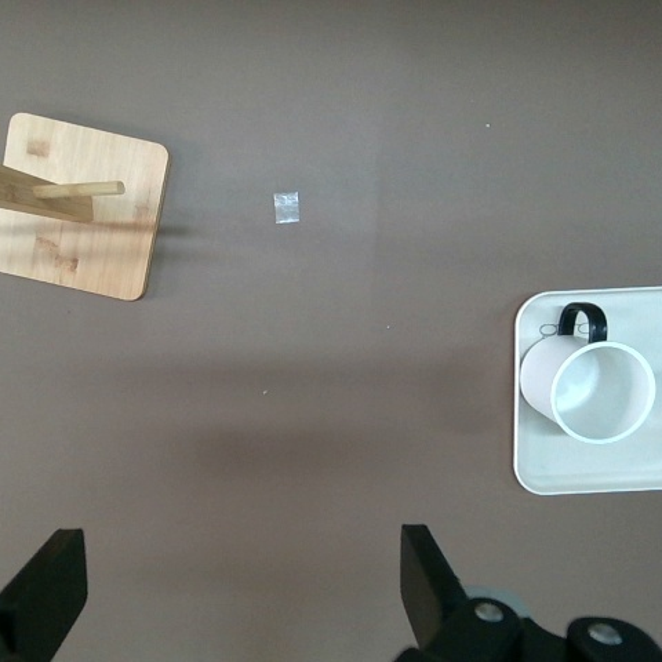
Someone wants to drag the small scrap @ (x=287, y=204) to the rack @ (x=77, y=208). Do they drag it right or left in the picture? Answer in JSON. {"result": "left"}
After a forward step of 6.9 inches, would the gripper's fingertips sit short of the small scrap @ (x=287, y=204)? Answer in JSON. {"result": true}
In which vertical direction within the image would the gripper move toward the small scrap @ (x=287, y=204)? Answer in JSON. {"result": "up"}
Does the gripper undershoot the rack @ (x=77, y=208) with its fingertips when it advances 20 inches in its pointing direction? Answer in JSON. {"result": false}
